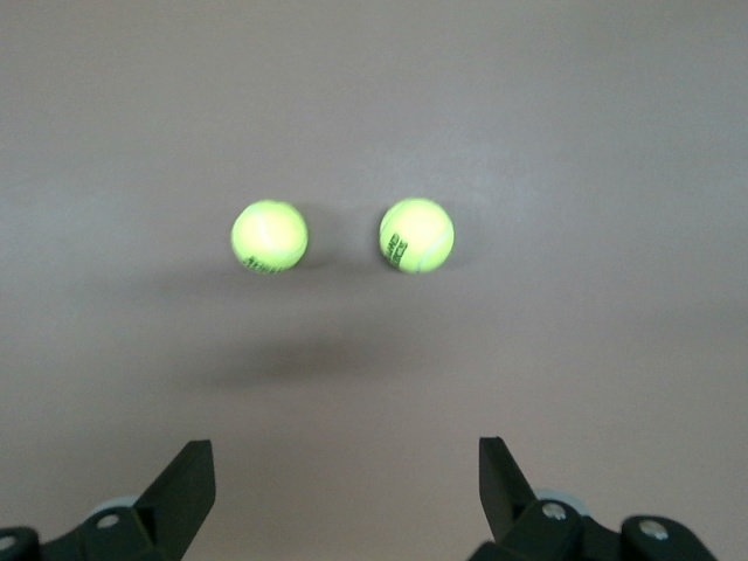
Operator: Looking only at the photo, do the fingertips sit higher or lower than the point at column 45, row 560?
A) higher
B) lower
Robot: A
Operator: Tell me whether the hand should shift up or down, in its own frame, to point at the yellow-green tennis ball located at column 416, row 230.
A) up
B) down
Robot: A
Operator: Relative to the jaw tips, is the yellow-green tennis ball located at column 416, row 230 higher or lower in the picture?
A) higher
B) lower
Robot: A
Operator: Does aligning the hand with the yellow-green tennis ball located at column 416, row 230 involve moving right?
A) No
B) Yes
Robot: B
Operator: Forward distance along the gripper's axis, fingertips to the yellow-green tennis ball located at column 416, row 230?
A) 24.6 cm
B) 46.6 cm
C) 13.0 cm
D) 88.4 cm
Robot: A
